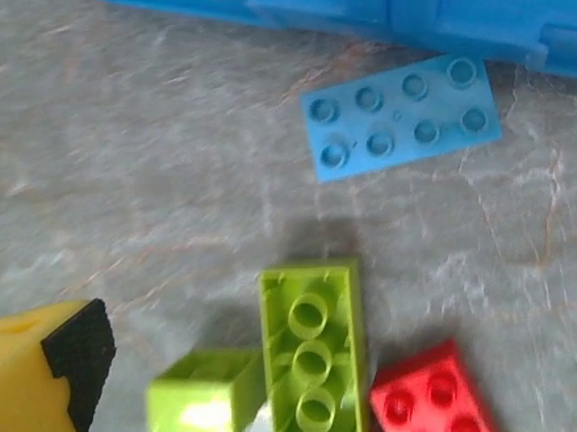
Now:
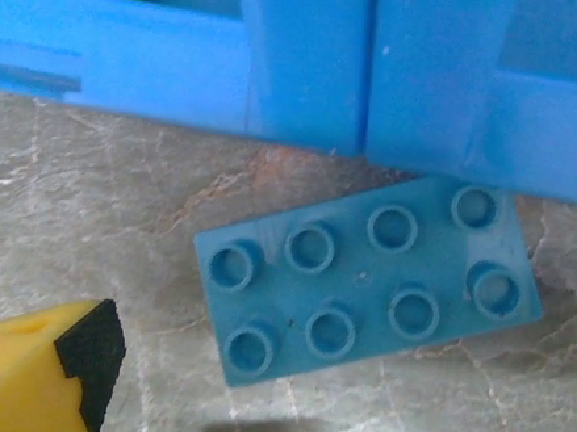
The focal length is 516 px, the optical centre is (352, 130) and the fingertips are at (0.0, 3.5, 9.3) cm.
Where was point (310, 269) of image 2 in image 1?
[367, 109]
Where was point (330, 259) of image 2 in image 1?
[378, 104]
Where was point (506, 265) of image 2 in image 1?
[480, 106]
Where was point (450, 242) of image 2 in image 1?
[447, 92]
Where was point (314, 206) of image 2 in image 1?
[369, 77]
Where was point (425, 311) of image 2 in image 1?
[432, 132]
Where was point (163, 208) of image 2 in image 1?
[277, 91]
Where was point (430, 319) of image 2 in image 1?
[434, 136]
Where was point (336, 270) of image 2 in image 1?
[381, 110]
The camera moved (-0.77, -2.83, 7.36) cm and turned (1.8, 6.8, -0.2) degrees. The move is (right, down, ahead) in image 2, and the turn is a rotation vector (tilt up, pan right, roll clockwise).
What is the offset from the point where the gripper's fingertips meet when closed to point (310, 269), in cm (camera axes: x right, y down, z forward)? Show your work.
Same point in image 1: (367, 109)
Lens distortion: small
With the camera's turn undone = (367, 109) rotated by (-1.8, -6.8, 0.2) degrees = (306, 125)
Shift in y = 125 - 269 = -144 px
Pixels from centre = 125 - 130 = -5 px
Depth = (focal length · move down - pixels from centre · move ahead) / shift = (516 · (-2.83) - (-5) · 7.36) / (-144) = (-1460.28 - (-36.8)) / (-144) = -1423.48 / (-144) = 9.9 cm
Right of the camera = (x - centre x) · depth / focal length = (310 - 352) · 9.9 / 516 = -0.8 cm
Down from the camera = (y - centre y) · depth / focal length = (269 - 130) · 9.9 / 516 = 2.7 cm
From the fingertips = (right, down, depth) - fingertips = (-0.8, 2.7, 9.9) - (0.0, 3.5, 9.3) = (-0.8, -0.8, 0.6) cm
Is that point where the fingertips would close? maybe
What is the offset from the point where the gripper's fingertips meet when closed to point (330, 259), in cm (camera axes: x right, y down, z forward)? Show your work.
Same point in image 1: (378, 104)
Lens distortion: small
With the camera's turn undone = (378, 104) rotated by (-1.8, -6.8, 0.2) degrees = (317, 120)
Shift in y = 120 - 259 = -139 px
Pixels from centre = 120 - 130 = -10 px
Depth = (focal length · move down - pixels from centre · move ahead) / shift = (516 · (-2.83) - (-10) · 7.36) / (-139) = (-1460.28 - (-73.6)) / (-139) = -1386.68 / (-139) = 10.0 cm
Right of the camera = (x - centre x) · depth / focal length = (330 - 352) · 10.0 / 516 = -0.4 cm
Down from the camera = (y - centre y) · depth / focal length = (259 - 130) · 10.0 / 516 = 2.5 cm
From the fingertips = (right, down, depth) - fingertips = (-0.4, 2.5, 10.0) - (0.0, 3.5, 9.3) = (-0.4, -1.0, 0.7) cm
Is that point where the fingertips would close? maybe
